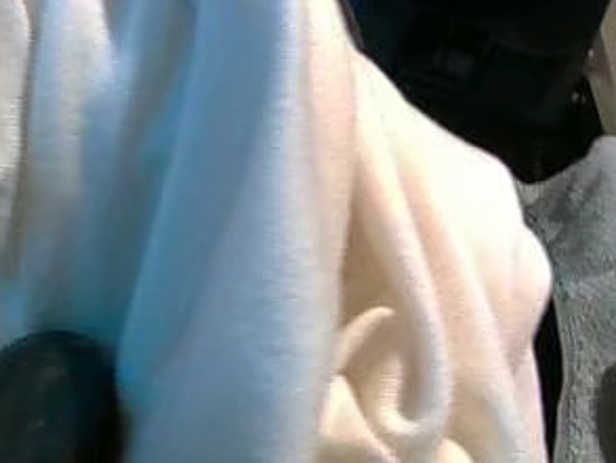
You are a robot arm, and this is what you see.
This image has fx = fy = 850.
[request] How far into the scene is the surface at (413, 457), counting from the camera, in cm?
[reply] 9.0 centimeters
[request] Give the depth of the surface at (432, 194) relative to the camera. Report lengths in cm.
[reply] 10.6 centimeters
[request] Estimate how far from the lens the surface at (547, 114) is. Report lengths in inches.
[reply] 20.7 inches
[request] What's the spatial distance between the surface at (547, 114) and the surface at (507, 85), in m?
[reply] 0.030 meters
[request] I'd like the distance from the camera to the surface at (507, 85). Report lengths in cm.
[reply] 53.0 centimeters
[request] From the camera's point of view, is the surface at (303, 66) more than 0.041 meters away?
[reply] yes
